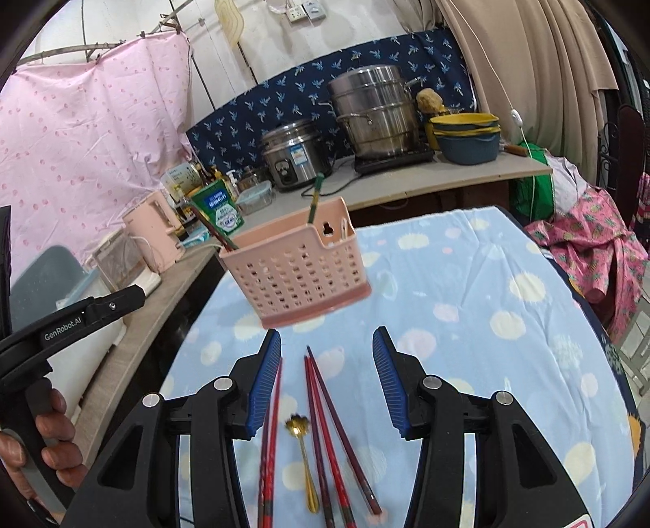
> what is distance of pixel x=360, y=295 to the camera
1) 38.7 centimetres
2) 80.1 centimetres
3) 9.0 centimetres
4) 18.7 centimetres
1
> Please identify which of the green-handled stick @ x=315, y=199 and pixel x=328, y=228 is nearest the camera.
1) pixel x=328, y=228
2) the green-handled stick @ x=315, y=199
2
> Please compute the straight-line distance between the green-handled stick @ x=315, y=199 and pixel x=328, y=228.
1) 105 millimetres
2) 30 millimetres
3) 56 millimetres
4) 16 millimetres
1
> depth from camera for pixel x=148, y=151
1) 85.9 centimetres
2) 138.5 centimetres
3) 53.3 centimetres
1
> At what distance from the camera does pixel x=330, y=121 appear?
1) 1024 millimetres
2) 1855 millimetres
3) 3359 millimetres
1
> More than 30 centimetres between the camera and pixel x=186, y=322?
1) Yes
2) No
1
